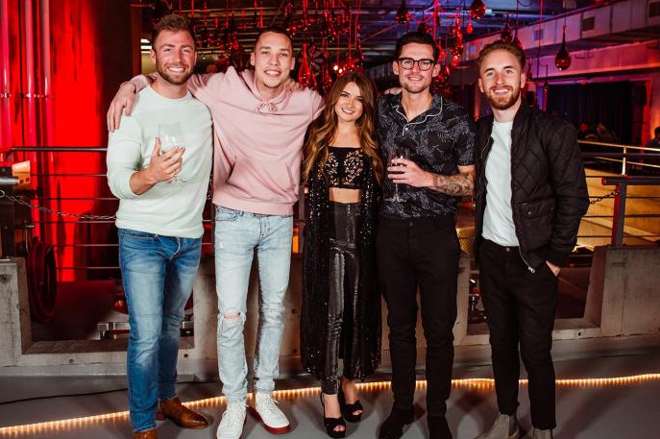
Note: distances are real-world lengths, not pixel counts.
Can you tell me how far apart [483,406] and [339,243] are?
1.22 meters

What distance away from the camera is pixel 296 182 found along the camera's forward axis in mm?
2817

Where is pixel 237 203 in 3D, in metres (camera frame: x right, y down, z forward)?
(-0.39, -0.07, 2.73)

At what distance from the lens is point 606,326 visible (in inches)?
161

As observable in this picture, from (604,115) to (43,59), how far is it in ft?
52.0

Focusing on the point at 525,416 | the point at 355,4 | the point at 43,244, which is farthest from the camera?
the point at 355,4

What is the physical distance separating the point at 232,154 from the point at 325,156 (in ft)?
1.29

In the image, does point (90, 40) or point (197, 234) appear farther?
point (90, 40)

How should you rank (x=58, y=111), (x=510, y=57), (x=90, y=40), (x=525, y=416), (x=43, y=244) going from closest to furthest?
(x=510, y=57) → (x=525, y=416) → (x=43, y=244) → (x=58, y=111) → (x=90, y=40)

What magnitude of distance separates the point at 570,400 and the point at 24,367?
2.96 metres

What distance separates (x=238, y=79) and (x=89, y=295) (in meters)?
3.66

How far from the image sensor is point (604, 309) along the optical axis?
4.08m

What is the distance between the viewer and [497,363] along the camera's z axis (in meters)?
2.85

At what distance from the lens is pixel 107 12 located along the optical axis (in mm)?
10911

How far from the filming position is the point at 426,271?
275cm

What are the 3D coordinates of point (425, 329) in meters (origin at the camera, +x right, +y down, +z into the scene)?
(0.43, 0.49, 2.88)

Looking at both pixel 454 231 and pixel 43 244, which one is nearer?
pixel 454 231

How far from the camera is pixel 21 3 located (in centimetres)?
629

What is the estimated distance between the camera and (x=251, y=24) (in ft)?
59.6

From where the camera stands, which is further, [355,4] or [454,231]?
[355,4]

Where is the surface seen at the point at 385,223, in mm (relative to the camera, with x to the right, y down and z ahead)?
(243, 16, 2772)

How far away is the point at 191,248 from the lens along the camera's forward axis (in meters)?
2.75

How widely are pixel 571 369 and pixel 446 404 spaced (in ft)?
3.66
